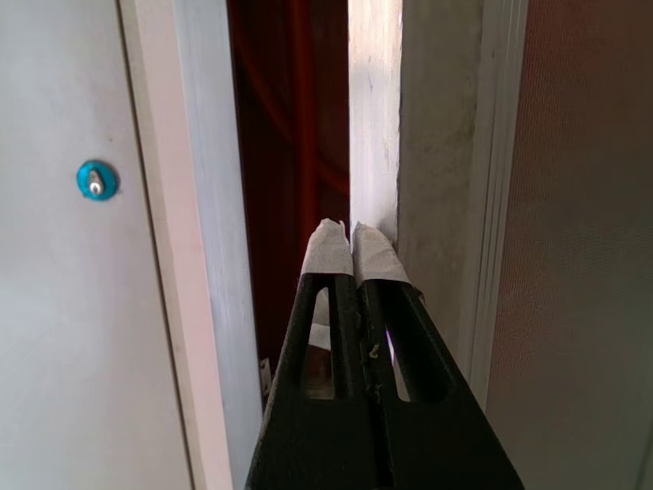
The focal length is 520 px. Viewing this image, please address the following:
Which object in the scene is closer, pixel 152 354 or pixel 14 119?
pixel 14 119

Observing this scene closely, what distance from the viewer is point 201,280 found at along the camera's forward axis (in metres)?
0.656

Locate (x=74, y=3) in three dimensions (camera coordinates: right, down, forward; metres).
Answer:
(-0.281, -0.269, 0.569)

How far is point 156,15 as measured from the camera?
557mm

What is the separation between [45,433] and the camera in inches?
29.77

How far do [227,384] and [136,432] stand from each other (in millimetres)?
378

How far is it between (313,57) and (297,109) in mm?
49

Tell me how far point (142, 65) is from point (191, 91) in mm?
251

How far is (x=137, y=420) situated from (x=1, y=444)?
0.720ft

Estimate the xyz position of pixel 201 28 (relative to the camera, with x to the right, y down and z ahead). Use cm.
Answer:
(-9.0, -15.5, 37.1)

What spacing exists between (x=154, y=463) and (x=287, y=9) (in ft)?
2.214

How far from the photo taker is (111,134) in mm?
620

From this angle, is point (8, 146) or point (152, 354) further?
point (152, 354)

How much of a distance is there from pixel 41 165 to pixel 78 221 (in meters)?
0.081

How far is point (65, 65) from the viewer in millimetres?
591

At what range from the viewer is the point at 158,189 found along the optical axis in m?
0.644

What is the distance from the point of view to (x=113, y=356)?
2.357 feet

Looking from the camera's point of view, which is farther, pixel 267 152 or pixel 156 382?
pixel 156 382

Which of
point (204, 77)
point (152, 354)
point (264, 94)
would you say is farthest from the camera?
point (152, 354)

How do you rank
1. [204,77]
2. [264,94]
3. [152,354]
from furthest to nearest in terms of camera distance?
1. [152,354]
2. [264,94]
3. [204,77]

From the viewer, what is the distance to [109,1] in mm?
569

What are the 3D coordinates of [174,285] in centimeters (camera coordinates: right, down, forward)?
(-20.4, 5.5, 68.2)

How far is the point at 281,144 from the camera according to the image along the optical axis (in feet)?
1.690
